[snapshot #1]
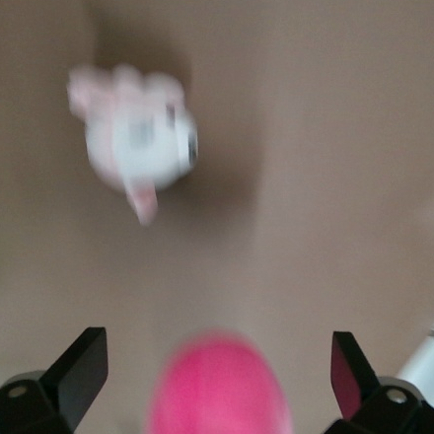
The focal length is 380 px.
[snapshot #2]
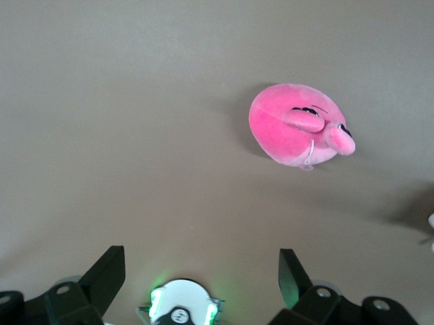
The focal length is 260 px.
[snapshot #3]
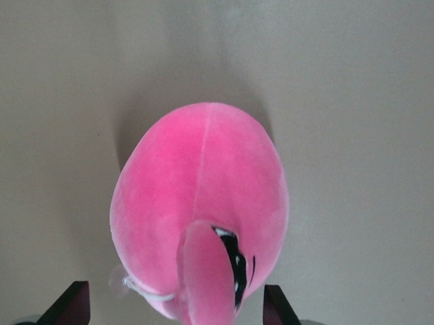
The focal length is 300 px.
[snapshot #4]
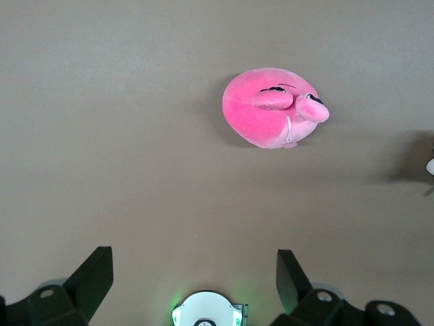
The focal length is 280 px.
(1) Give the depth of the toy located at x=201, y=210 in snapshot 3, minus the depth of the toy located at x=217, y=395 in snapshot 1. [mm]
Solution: -112 mm
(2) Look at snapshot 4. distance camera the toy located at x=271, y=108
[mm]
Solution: 451 mm
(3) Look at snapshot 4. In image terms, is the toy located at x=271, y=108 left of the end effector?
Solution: Nope
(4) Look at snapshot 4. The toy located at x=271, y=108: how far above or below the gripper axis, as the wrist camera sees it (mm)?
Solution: 120 mm up
